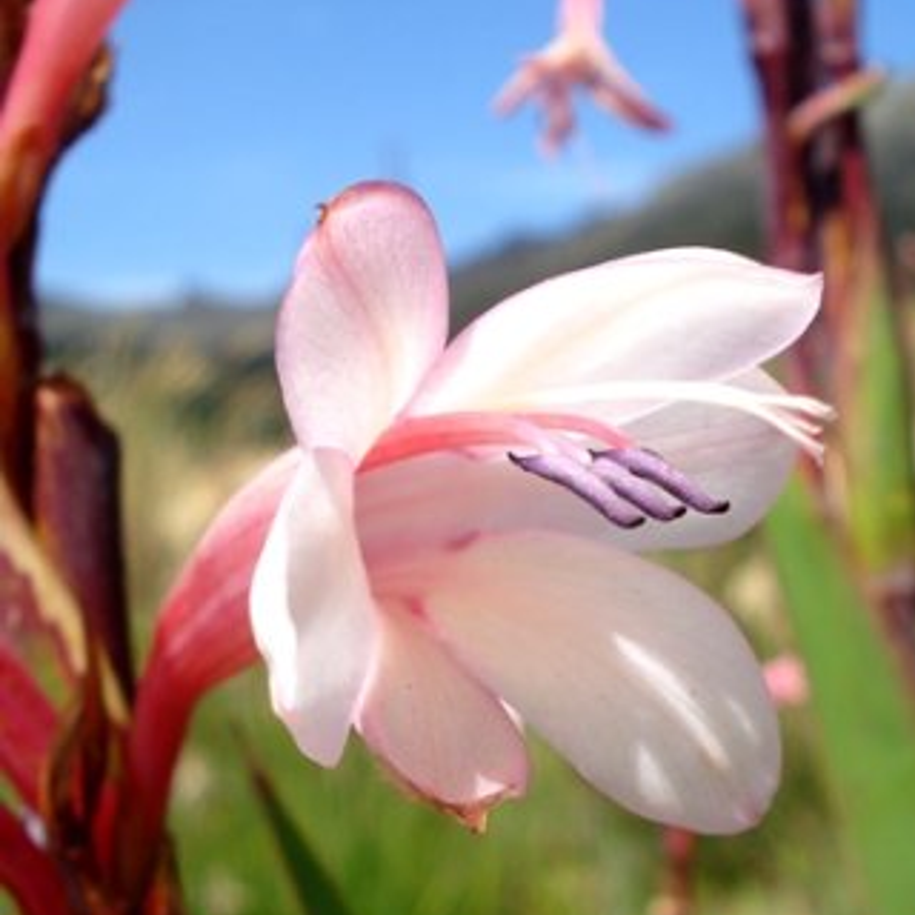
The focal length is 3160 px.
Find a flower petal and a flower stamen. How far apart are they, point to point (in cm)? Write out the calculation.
Flower petal: at (541, 504), depth: about 16.8 cm
Flower stamen: at (624, 484), depth: about 15.8 cm
Difference in the image plane: about 0.4 cm
Depth difference = 16.8 - 15.8 = 1.0 cm
Distance = sqrt(difference in the image plane^2 + depth difference^2) = sqrt(0.4^2 + 1.0^2) = 1.1 cm
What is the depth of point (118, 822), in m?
0.171
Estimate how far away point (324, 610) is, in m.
0.152
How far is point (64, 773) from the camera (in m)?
0.169
